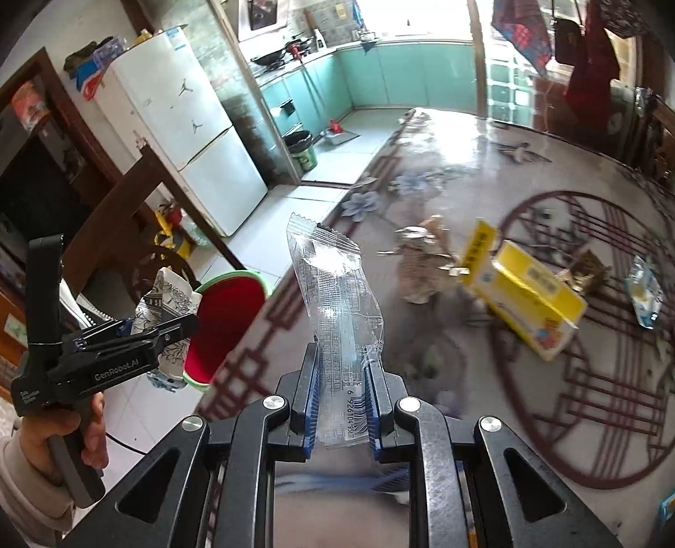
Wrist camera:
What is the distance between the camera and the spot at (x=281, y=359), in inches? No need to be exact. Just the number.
11

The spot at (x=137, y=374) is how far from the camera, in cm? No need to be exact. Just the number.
12

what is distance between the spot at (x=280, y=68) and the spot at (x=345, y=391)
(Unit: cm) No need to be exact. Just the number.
246

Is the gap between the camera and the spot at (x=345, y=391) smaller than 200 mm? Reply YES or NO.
YES

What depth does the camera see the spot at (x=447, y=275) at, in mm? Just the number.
247

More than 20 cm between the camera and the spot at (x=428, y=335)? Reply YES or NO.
YES

